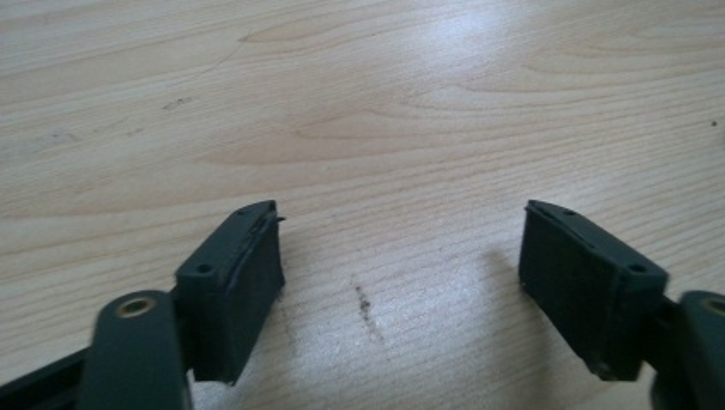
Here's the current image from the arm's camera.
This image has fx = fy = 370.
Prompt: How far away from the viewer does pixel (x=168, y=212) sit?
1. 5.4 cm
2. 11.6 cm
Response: 2. 11.6 cm

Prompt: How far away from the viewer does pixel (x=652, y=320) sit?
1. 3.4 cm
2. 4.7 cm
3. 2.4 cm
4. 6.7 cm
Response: 4. 6.7 cm

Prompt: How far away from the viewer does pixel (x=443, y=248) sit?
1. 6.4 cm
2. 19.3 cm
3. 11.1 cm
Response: 3. 11.1 cm

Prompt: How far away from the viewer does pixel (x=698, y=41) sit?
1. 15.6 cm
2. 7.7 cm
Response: 1. 15.6 cm

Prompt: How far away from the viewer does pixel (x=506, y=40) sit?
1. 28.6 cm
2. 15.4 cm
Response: 2. 15.4 cm

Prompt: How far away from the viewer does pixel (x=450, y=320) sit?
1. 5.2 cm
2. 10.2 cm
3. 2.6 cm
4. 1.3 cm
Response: 2. 10.2 cm

